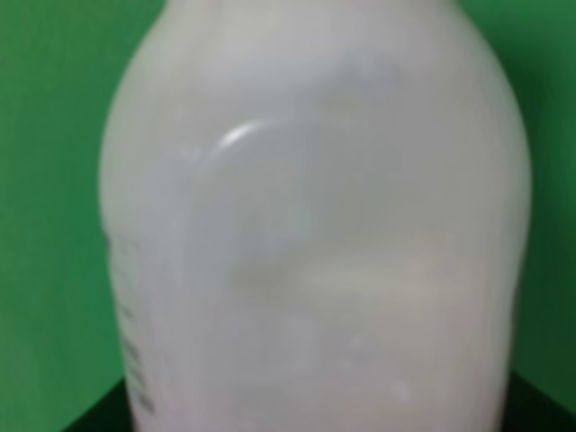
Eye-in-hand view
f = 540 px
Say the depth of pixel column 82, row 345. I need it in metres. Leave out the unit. 0.162
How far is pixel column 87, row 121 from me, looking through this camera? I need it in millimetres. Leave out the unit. 150
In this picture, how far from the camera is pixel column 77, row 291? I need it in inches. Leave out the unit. 6.3
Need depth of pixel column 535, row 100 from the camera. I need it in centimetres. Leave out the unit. 14.6
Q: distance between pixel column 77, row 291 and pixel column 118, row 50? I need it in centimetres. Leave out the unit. 6.9
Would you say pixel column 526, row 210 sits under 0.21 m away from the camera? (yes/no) yes
